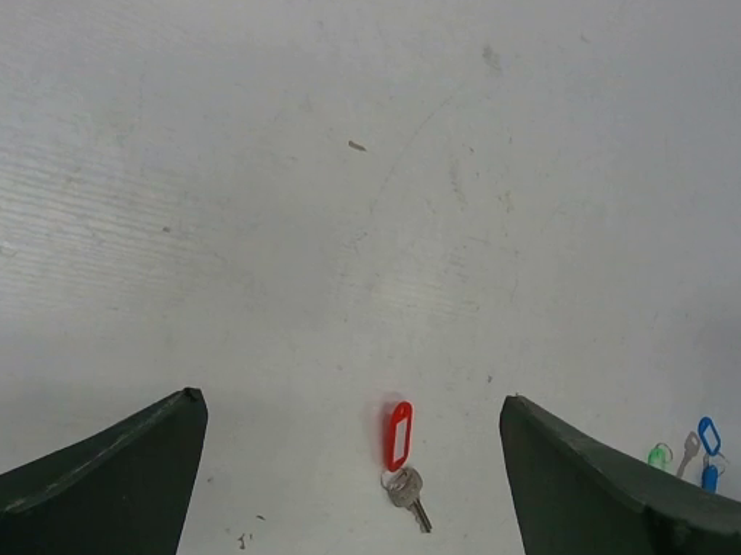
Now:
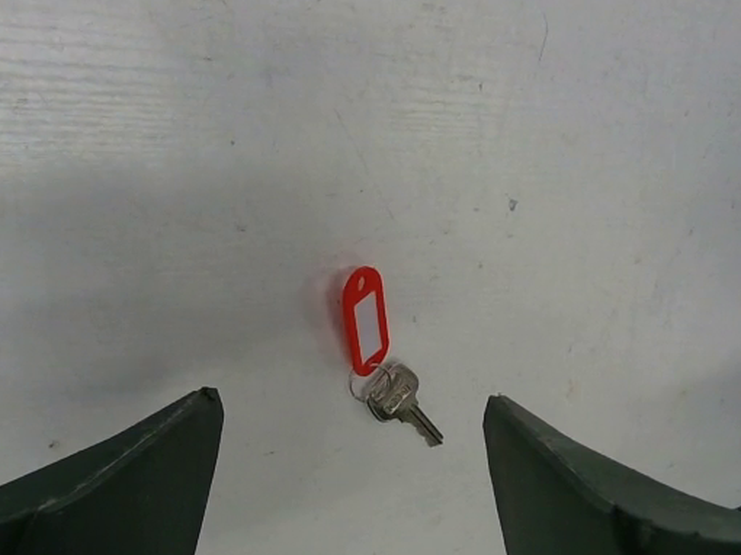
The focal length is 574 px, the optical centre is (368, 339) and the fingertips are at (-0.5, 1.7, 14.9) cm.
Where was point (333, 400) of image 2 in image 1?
[367, 486]
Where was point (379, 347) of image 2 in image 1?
[403, 455]
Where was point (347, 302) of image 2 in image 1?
[392, 421]
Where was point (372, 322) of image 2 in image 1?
[402, 437]
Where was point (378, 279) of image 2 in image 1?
[410, 411]
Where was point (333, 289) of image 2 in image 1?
[383, 413]
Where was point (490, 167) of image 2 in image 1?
[478, 355]
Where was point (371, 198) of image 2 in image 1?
[412, 361]
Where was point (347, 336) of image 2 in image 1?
[386, 444]
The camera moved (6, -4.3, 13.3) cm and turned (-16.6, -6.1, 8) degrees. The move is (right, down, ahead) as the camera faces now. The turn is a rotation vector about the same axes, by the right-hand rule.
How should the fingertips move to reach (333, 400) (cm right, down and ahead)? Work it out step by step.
Same point in image 1: (367, 486)
Lens distortion: small
Corrected for the turn = (367, 486) rotated by (16.6, 6.1, -8) degrees = (436, 312)
Parallax in x = 436 - 333 = 103 px
Pixels from centre = 436 - 368 = 68 px
Depth = (focal length * move right - pixels from centre * move ahead) / parallax = (574 * 6 - 68 * 13.3) / 103 = (3444 - 904.4) / 103 = 2539.6 / 103 = 24.7 cm
Right of the camera = (x - centre x) * depth / focal length = (333 - 368) * 24.7 / 574 = -1.5 cm
Down from the camera = (y - centre y) * depth / focal length = (400 - 339) * 24.7 / 574 = 2.6 cm
Offset = (right, down, depth) - fingertips = (-1.5, 2.6, 24.7) - (-0.5, 1.7, 14.9) = (-1.0, 0.9, 9.8) cm
Between the fingers? no
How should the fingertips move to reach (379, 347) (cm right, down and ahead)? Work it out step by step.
Same point in image 1: (403, 455)
Lens distortion: small
Corrected for the turn = (403, 455) rotated by (16.6, 6.1, -8) degrees = (468, 278)
Parallax in x = 468 - 379 = 89 px
Pixels from centre = 468 - 368 = 100 px
Depth = (focal length * move right - pixels from centre * move ahead) / parallax = (574 * 6 - 100 * 13.3) / 89 = (3444 - 1330) / 89 = 2114 / 89 = 23.8 cm
Right of the camera = (x - centre x) * depth / focal length = (379 - 368) * 23.8 / 574 = 0.5 cm
Down from the camera = (y - centre y) * depth / focal length = (347 - 339) * 23.8 / 574 = 0.3 cm
Offset = (right, down, depth) - fingertips = (0.5, 0.3, 23.8) - (-0.5, 1.7, 14.9) = (1.0, -1.4, 8.9) cm
Between the fingers? no
